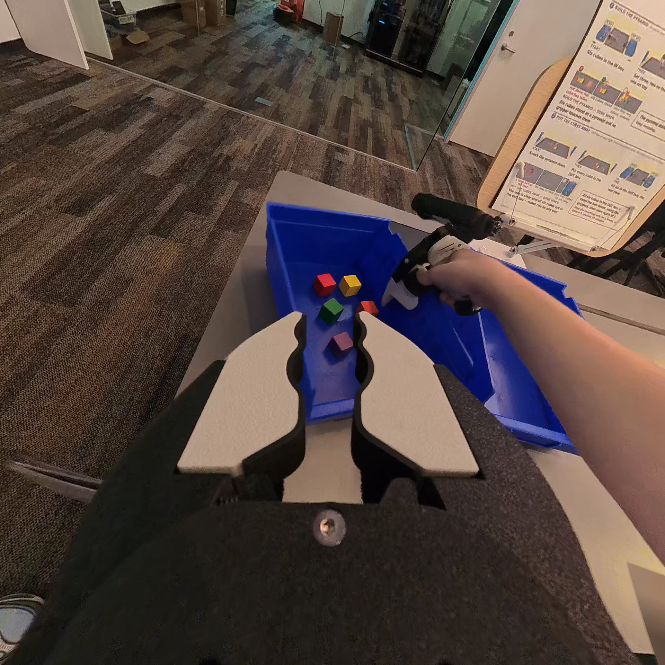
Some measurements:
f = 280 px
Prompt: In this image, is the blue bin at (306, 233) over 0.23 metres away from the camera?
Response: yep

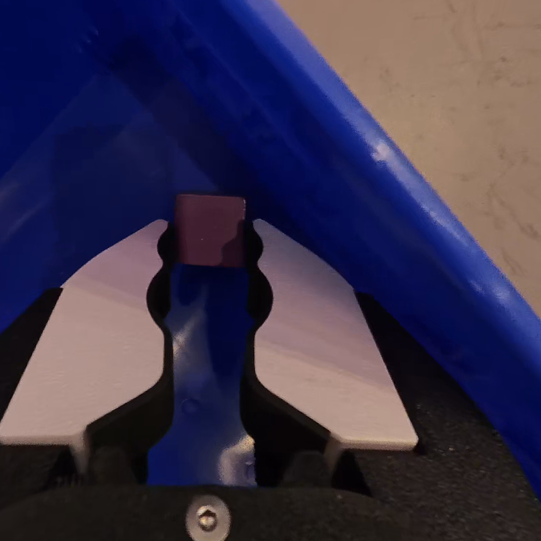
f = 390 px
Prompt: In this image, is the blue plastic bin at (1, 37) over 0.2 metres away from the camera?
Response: nope

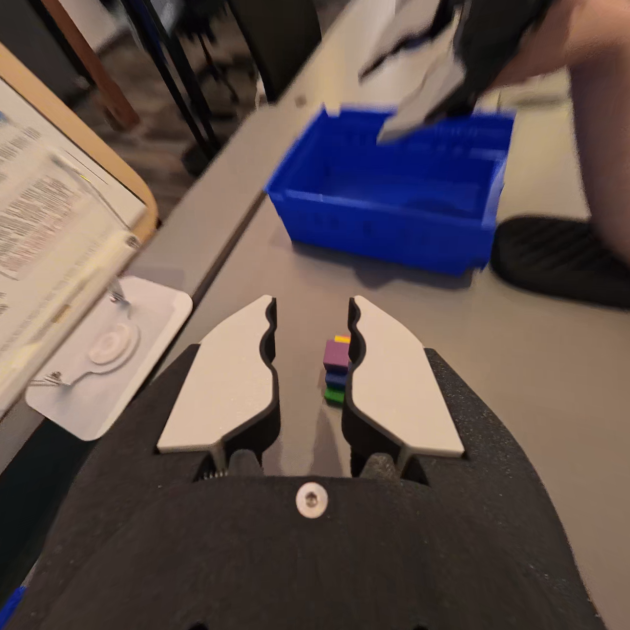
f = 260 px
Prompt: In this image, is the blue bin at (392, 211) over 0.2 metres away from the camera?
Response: yep

